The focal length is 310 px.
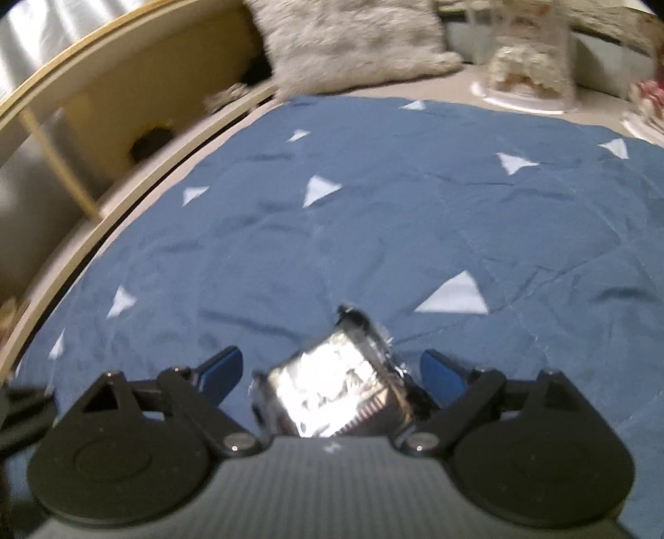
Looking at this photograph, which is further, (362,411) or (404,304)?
(404,304)

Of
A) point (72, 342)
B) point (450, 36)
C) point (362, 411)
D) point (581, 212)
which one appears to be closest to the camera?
point (362, 411)

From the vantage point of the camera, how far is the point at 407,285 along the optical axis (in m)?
0.197

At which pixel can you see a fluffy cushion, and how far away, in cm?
[353,37], 38.6 cm

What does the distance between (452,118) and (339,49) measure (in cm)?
25.2

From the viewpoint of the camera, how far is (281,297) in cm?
22.0

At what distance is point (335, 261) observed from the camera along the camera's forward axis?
228 mm

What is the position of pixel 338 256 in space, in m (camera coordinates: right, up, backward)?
(0.004, 0.020, -0.230)

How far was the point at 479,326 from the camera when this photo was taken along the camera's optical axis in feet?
0.534

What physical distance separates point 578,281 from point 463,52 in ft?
1.806

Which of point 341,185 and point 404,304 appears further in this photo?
point 341,185

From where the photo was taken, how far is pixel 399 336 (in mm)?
177

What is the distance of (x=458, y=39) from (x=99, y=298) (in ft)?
2.372

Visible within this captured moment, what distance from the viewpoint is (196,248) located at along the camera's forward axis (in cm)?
28.0

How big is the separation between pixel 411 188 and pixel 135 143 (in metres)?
0.639

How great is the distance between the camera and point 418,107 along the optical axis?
0.340 m

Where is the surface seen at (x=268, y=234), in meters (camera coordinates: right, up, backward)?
(-0.056, 0.042, -0.265)

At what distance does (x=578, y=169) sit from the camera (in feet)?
0.653
